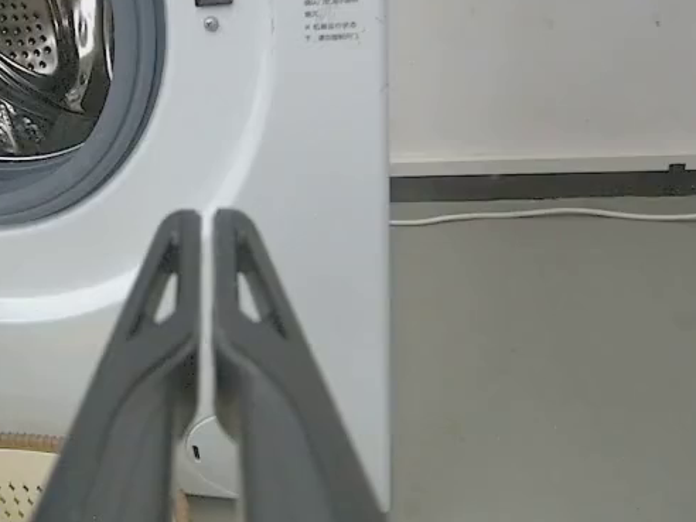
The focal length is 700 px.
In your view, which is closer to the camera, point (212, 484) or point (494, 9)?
point (212, 484)

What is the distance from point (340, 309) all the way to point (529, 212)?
605 mm

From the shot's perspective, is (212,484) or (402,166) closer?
(212,484)

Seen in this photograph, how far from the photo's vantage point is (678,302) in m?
0.886

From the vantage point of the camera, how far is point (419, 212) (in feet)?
3.417

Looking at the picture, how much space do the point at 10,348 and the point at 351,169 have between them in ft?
1.058

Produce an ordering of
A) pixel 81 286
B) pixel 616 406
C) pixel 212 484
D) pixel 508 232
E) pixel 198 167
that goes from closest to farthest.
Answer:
1. pixel 198 167
2. pixel 81 286
3. pixel 212 484
4. pixel 616 406
5. pixel 508 232

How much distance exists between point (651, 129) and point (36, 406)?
0.830 meters

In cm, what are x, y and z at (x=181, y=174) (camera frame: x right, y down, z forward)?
(-11.0, -5.8, 45.3)

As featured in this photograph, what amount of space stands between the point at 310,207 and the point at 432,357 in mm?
419

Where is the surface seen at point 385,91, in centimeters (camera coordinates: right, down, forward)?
(2.1, -9.6, 39.9)

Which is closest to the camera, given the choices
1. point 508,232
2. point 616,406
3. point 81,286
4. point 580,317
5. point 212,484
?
point 81,286

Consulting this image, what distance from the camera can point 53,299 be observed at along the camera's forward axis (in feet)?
1.693

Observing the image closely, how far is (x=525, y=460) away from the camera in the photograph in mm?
716

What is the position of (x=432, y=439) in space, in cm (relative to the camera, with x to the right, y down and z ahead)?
(7.8, 17.3, 73.5)

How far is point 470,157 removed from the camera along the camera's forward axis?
1014mm

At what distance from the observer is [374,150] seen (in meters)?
0.419

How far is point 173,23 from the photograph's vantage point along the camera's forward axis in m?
0.393

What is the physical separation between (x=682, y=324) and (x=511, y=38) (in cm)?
38.5

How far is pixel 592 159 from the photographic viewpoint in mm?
1007

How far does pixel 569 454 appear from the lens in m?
0.722

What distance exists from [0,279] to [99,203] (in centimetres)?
12.1
